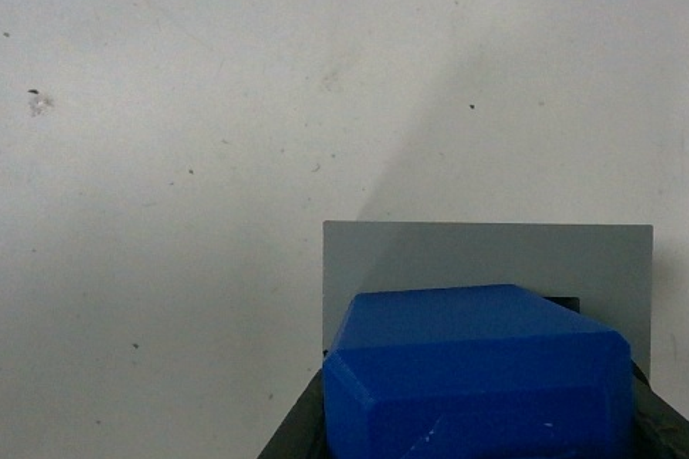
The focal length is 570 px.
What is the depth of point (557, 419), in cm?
7.2
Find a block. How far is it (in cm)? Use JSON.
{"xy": [446, 378], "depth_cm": 7.3}
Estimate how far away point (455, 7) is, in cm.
23.0
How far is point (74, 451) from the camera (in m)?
0.229
